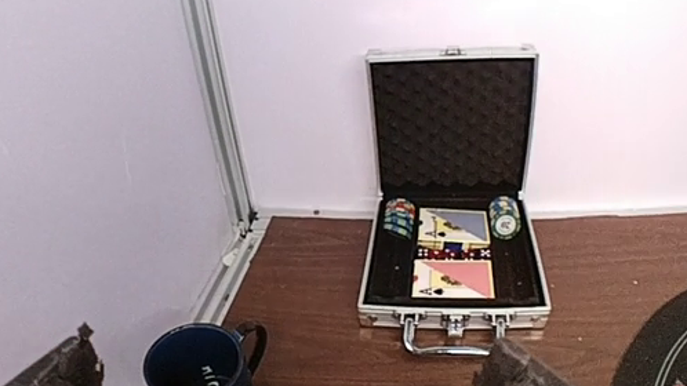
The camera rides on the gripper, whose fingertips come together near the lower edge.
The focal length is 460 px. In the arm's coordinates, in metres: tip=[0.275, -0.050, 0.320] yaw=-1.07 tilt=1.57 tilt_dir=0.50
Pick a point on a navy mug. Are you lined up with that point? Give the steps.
Navy mug: pixel (199, 371)
Spot straight below the gripper: below the picture
Offset right in the picture ≈ -0.122 m
Offset up in the picture ≈ 0.208 m
Picture right, in the arm's axes = (cos(yaw), sin(yaw)) = (cos(-1.07), sin(-1.07)) = (0.480, -0.877)
Picture up, in the arm's axes = (-sin(yaw), cos(yaw)) = (0.877, 0.480)
Move = offset right × picture right + offset up × picture up = -0.122 × (0.480, -0.877) + 0.208 × (0.877, 0.480) = (0.124, 0.207) m
Goal = tip + move = (0.275, -0.050) + (0.124, 0.207) = (0.399, 0.157) m
Distance to move = √(0.124² + 0.207²) = 0.241 m
Lined up (within 0.02 m)? 0.241 ≥ 0.02, so no
